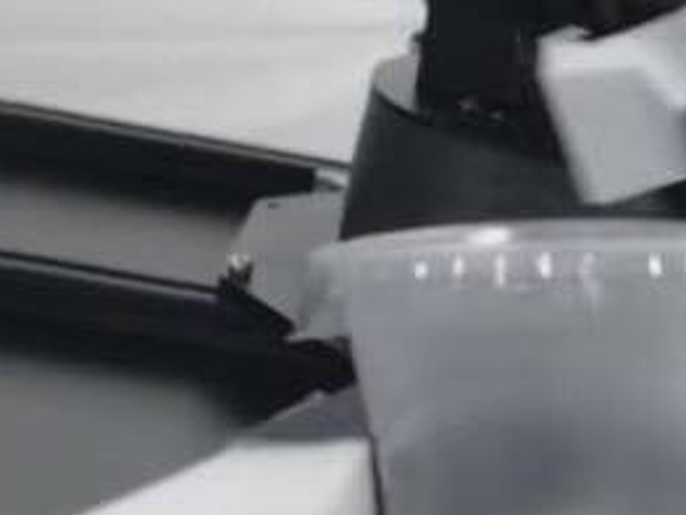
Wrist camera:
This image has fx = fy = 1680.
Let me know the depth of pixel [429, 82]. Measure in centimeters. Around 59.0 cm.
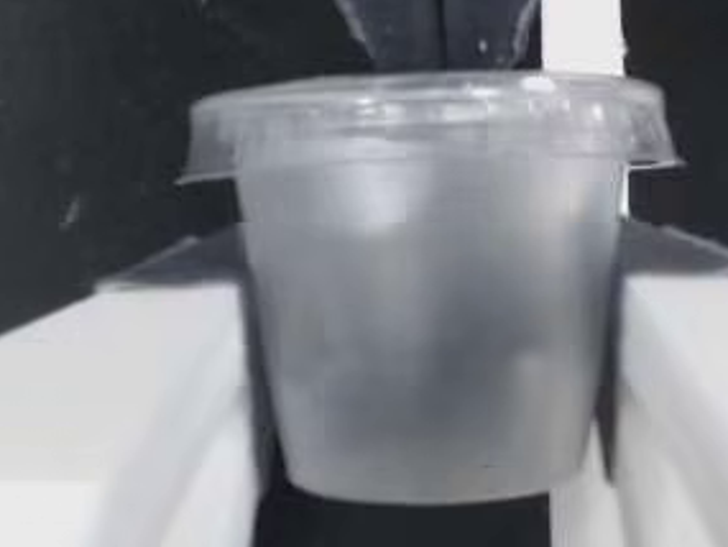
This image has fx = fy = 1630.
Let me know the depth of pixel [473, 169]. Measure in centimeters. Around 10.4 cm.
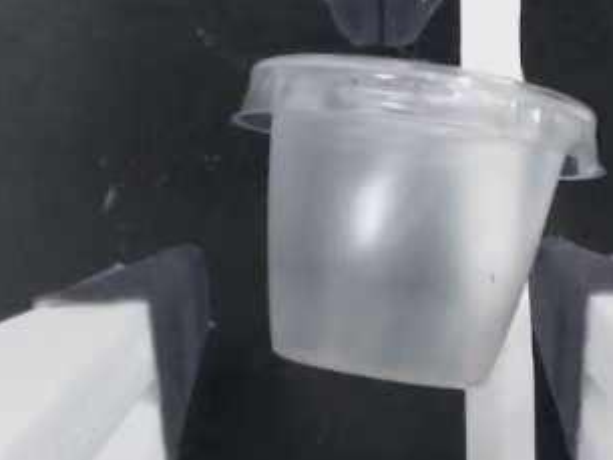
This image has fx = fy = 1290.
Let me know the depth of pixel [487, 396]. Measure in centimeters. Around 16.1 cm.
